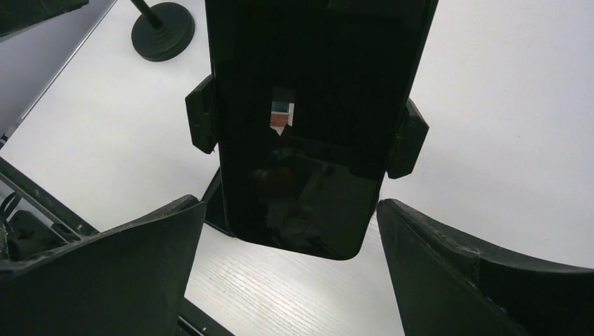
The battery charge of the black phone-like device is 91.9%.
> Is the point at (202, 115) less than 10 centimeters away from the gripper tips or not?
yes
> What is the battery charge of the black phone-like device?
Its battery charge is 91.9%.
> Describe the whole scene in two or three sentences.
A glossy black rectangular panel, like a phone, is held between two dark side clamps above a white tabletop. Dark gripper fingers reach in from the lower left and lower right, and a round dark base with a post stands at the upper left. A dark rail runs diagonally along the table's edge at the lower left.
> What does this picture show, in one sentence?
It shows a black, phone-like device held by side clamps over a white table, with dark gripper fingers near its lower end.
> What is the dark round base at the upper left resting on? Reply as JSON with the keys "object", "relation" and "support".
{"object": "dark round base", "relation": "on", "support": "white tabletop"}
